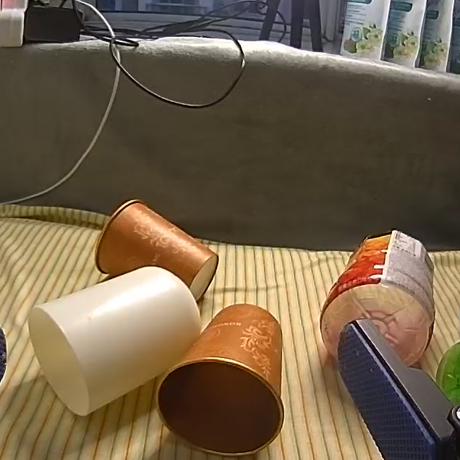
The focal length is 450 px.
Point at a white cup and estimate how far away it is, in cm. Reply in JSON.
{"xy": [101, 340], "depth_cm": 23.8}
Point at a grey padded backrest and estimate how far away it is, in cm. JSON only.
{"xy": [322, 151], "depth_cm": 47.9}
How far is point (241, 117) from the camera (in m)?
0.47
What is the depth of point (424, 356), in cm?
30.6
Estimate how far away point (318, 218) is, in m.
0.51
